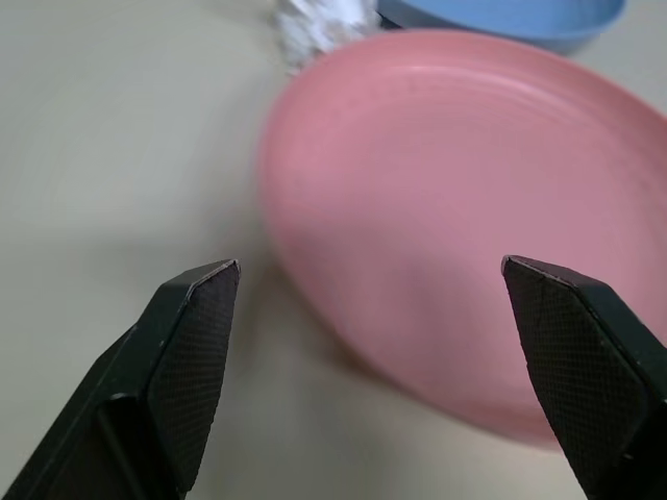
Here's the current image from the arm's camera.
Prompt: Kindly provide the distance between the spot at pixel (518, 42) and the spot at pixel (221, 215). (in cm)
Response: Around 20.0cm.

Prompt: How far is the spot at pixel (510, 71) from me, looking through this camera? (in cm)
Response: Around 22.2cm.

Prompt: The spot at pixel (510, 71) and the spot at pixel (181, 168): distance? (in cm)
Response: Around 17.9cm.

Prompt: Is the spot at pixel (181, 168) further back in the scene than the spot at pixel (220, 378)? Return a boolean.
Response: True

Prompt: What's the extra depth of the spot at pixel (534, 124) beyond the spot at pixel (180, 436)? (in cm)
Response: Around 15.6cm.

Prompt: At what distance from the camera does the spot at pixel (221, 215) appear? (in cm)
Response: Around 16.2cm.

